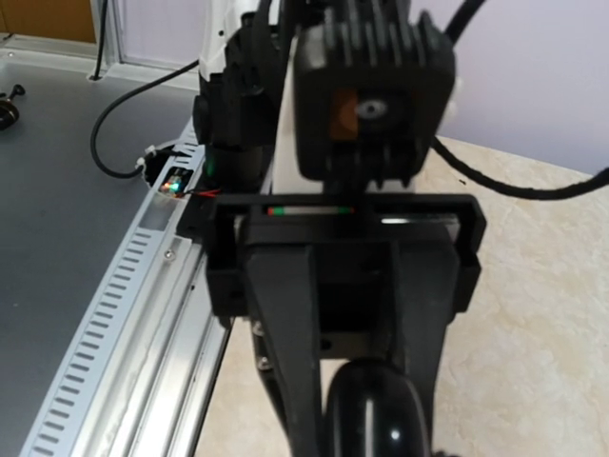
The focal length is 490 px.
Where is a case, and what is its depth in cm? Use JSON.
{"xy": [376, 415], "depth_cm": 10.4}
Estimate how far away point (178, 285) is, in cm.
45.2
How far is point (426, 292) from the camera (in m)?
0.141
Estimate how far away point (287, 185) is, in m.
0.169
